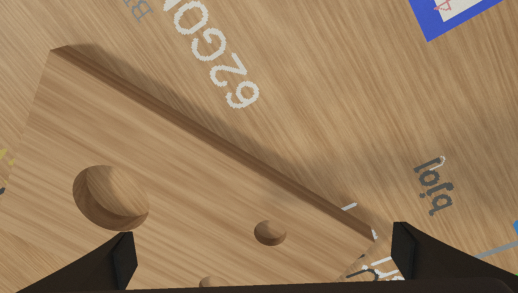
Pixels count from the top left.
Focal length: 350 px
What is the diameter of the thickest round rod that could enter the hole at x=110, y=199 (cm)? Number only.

4

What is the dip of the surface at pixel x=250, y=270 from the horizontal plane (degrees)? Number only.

0

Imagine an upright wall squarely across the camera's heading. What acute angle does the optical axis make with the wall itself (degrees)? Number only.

26

